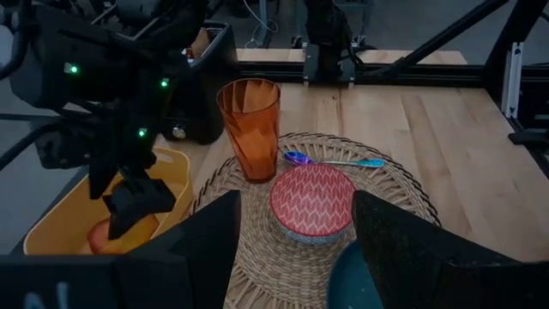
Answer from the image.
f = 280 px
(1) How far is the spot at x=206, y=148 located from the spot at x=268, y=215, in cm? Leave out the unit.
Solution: 20.6
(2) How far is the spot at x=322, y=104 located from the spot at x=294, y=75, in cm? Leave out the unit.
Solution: 12.2
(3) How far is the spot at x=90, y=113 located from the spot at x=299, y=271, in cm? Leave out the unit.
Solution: 31.0
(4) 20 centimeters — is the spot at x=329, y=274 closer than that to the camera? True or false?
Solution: False
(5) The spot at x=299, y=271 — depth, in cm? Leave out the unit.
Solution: 37.1
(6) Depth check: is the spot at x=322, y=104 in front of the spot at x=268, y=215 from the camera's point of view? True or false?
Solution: False
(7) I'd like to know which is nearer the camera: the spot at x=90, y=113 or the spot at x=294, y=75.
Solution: spot at x=90, y=113
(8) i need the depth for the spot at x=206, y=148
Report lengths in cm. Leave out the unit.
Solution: 55.5
